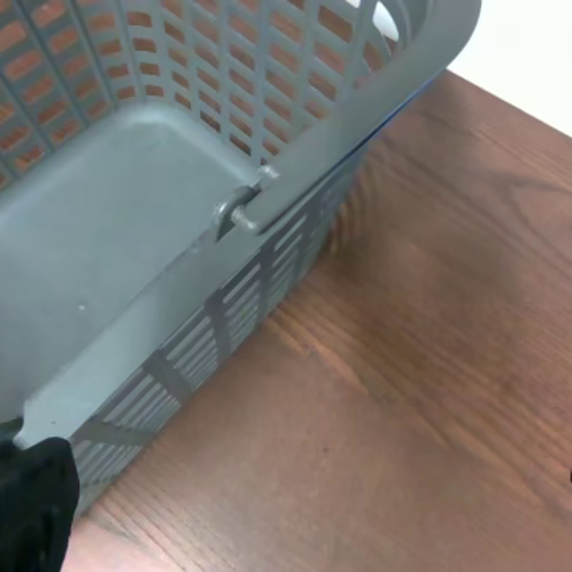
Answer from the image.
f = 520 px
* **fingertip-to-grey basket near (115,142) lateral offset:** Left: 7.3 inches.
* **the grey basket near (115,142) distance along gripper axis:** 15.7 inches.
